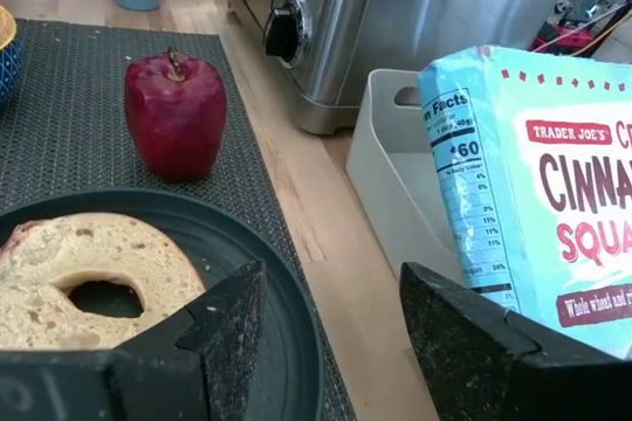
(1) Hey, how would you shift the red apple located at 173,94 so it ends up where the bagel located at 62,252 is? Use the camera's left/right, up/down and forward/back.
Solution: 4.5 cm left; 8.8 cm down; 3.2 cm back
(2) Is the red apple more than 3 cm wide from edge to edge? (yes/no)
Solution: yes
